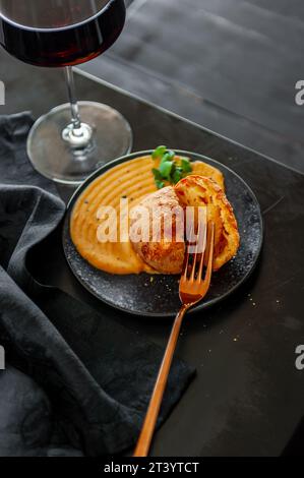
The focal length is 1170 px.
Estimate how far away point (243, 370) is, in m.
0.919
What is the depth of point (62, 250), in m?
0.990
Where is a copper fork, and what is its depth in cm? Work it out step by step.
Pixel: (188, 300)
Edges: (139, 455), (210, 223)
Span in pixels = sqrt((210 - 139)**2 + (455 - 223)**2) = 243 px
Actual span ~ 19.3 cm
Depth = focal length * actual span / span in pixels = 1170 * 19.3 / 243 = 92.9 cm
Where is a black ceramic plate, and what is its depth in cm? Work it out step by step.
Pixel: (167, 286)
Edges: (85, 286), (262, 227)
Span in pixels = sqrt((262 - 85)**2 + (286 - 227)**2) = 187 px
Actual span ~ 15.2 cm
Depth = focal length * actual span / span in pixels = 1170 * 15.2 / 187 = 95.1 cm
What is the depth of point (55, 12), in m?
0.957
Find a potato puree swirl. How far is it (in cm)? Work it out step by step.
Pixel: (111, 194)
Edges: (82, 255), (156, 162)
Span in pixels = sqrt((156 - 82)**2 + (255 - 162)**2) = 119 px
Actual span ~ 10.1 cm
Depth = focal length * actual span / span in pixels = 1170 * 10.1 / 119 = 99.3 cm
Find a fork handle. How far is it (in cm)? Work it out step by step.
Pixel: (159, 390)
Edges: (139, 456), (183, 305)
Span in pixels = sqrt((183 - 139)**2 + (456 - 305)**2) = 157 px
Actual span ~ 11.5 cm
Depth = focal length * actual span / span in pixels = 1170 * 11.5 / 157 = 85.7 cm
